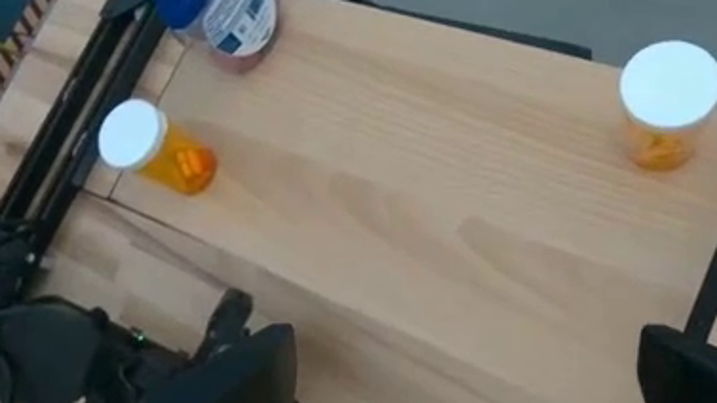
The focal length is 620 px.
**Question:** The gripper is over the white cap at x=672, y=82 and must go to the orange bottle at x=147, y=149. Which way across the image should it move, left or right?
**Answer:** left

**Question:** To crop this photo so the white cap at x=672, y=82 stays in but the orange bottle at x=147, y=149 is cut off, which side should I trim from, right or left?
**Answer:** left

